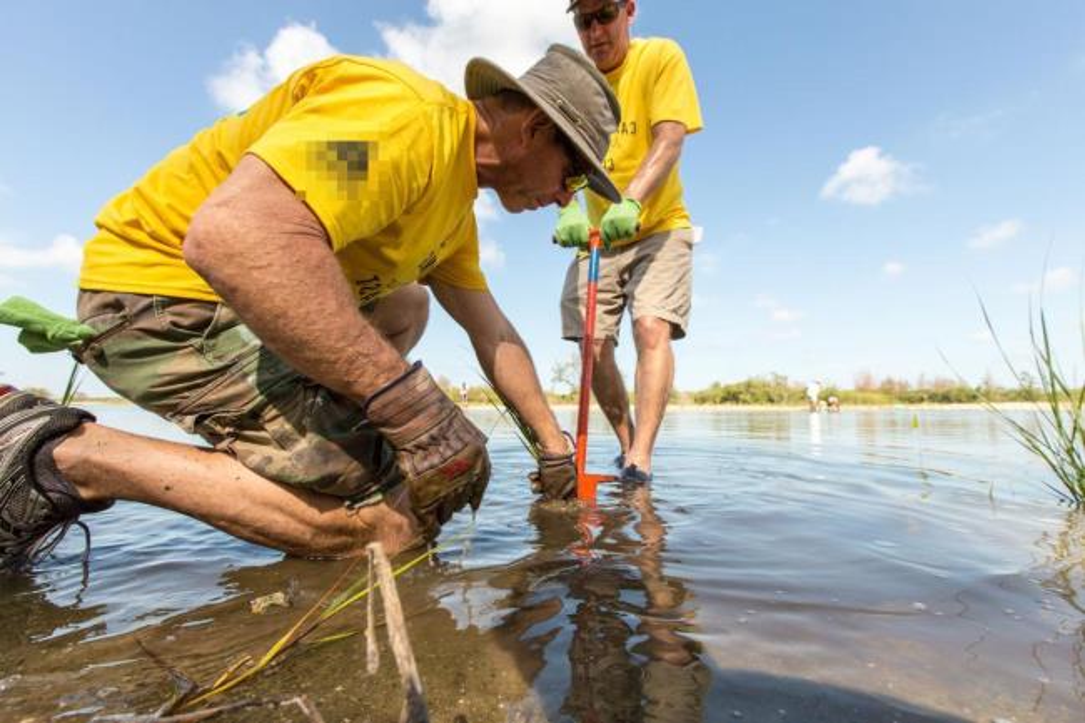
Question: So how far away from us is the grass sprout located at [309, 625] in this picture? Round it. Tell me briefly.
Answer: Its depth is about 0.9 m.

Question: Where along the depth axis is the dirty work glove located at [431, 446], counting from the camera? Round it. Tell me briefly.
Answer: Estimated at 1.1 m.

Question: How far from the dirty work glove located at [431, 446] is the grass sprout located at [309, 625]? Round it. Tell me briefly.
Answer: About 0.3 m, straight-line.

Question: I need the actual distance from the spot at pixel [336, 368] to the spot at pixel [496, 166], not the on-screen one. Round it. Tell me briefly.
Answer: Roughly 0.5 m in a straight line.

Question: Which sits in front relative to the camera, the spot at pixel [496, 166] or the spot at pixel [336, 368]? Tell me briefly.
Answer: The nearer one is the spot at pixel [336, 368].

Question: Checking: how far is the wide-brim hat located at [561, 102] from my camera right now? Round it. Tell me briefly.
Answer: Close to 1.3 m.

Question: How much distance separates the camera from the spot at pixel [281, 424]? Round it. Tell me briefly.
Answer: Approximately 1.3 m.

